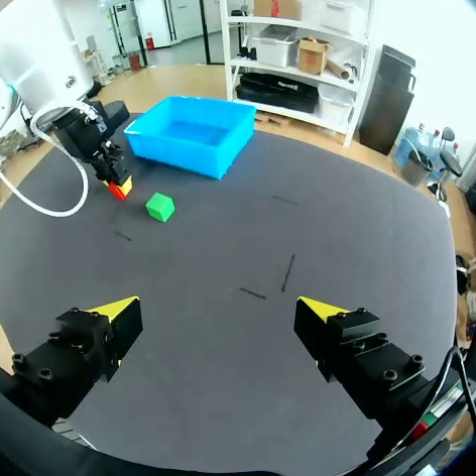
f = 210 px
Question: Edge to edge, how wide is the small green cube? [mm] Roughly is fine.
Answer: 41

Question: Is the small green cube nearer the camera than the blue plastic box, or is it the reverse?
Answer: small green cube

